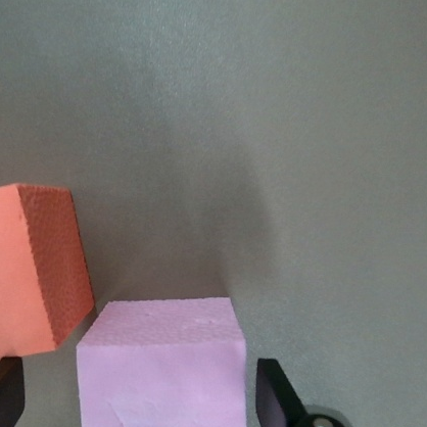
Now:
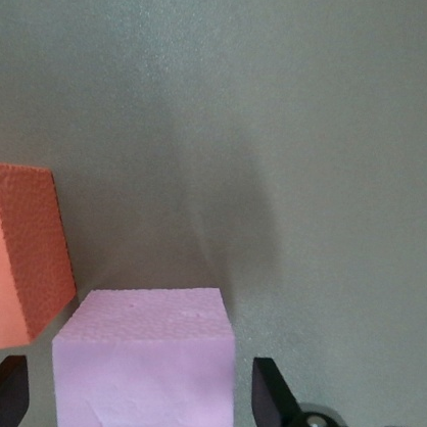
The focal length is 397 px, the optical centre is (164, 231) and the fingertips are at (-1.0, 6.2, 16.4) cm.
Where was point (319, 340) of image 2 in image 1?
[327, 346]
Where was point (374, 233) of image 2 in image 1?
[376, 242]
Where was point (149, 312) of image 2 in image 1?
[164, 320]
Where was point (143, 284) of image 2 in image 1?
[157, 295]
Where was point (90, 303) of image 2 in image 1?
[108, 313]
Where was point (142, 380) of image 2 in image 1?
[159, 382]
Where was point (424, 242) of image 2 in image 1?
[425, 250]
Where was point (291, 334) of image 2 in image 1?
[300, 341]
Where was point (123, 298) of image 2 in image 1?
[139, 308]
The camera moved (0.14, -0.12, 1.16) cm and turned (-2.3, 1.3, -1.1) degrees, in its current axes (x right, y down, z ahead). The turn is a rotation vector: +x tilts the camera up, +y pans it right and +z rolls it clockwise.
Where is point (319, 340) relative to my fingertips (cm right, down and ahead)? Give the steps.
Match in image 1: (327, 346)
Lens distortion: small
With the camera's turn undone = (327, 346) rotated by (2.3, -1.3, 1.1) degrees = (313, 331)
Shift in y = 331 - 340 = -9 px, too small to triangulate
Depth: about 18.5 cm
Right of the camera = (x - centre x) * depth / focal length = (319 - 164) * 18.5 / 397 = 7.2 cm
Down from the camera = (y - centre y) * depth / focal length = (340 - 231) * 18.5 / 397 = 5.1 cm
From the fingertips = (right, down, depth) - fingertips = (7.2, 5.1, 18.5) - (-1.0, 6.2, 16.4) = (8.2, -1.1, 2.1) cm
Is that point where the fingertips would close? no
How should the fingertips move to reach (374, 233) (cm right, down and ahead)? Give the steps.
Match in image 1: (376, 242)
Lens distortion: small
With the camera's turn undone = (376, 242) rotated by (2.3, -1.3, 1.1) degrees = (364, 230)
Shift in x = 364 - 374 = -10 px
Pixels from centre = 364 - 164 = 200 px
Depth = (focal length * move right - pixels from centre * move ahead) / shift = (397 * 0.14 - 200 * 1.16) / (-10) = (55.58 - 232) / (-10) = -176.42 / (-10) = 17.6 cm
Right of the camera = (x - centre x) * depth / focal length = (374 - 164) * 17.6 / 397 = 9.3 cm
Down from the camera = (y - centre y) * depth / focal length = (233 - 231) * 17.6 / 397 = 0.1 cm
From the fingertips = (right, down, depth) - fingertips = (9.3, 0.1, 17.6) - (-1.0, 6.2, 16.4) = (10.3, -6.1, 1.2) cm
Is that point where the fingertips would close? no
